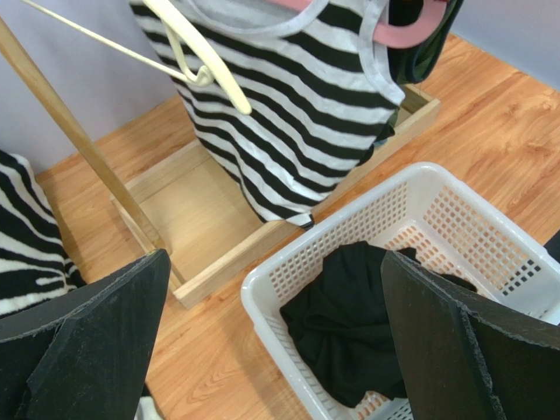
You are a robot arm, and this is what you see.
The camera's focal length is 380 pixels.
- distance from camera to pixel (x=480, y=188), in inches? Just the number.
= 25.7
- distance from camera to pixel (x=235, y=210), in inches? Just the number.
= 26.0
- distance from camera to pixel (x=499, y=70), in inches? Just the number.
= 31.4
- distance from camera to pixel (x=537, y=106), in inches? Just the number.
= 29.1
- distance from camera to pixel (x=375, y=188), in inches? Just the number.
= 21.3
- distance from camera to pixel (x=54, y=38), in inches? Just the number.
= 23.9
